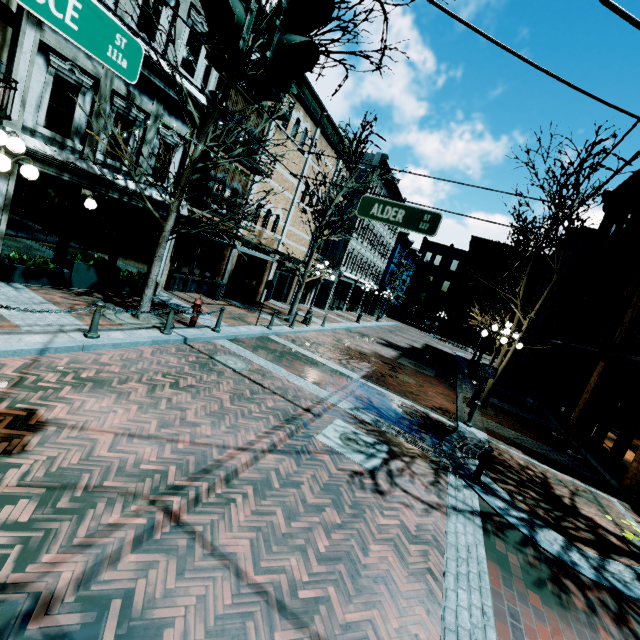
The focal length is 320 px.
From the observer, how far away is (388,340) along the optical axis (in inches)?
974

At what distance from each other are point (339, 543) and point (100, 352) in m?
6.06

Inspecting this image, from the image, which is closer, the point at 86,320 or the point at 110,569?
the point at 110,569

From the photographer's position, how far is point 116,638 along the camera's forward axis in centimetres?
250

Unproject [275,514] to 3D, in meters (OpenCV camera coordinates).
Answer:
(-0.59, 2.58, 4.24)

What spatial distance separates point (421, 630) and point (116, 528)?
3394mm

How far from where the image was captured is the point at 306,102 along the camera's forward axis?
17.0m

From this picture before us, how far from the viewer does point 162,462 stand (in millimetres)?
4434

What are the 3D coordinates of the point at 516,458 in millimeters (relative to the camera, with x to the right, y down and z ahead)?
(5589, 3939, 9102)

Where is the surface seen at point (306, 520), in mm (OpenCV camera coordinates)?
(-183, 2712, 4328)

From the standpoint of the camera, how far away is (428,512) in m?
5.45

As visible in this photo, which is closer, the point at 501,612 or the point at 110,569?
the point at 110,569

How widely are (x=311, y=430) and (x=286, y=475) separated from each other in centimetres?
173

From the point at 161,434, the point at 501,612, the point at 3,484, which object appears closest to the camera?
the point at 3,484

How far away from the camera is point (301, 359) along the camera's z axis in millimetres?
11555

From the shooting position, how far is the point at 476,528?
546 cm

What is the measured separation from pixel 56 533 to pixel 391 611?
3.53 metres

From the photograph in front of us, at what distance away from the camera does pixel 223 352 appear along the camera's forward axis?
31.1ft

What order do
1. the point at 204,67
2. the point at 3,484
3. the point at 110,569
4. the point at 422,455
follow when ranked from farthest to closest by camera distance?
the point at 204,67 → the point at 422,455 → the point at 3,484 → the point at 110,569

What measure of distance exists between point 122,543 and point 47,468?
140 cm

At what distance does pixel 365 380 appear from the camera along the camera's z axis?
38.8ft

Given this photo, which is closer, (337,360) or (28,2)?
(28,2)

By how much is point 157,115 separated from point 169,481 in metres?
11.5
